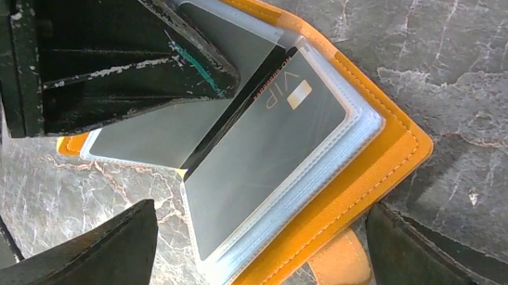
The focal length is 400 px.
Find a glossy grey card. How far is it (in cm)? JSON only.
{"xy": [295, 113], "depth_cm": 15.6}
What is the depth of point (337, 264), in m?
0.146
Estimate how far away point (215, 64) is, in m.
0.156
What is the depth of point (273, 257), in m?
0.151
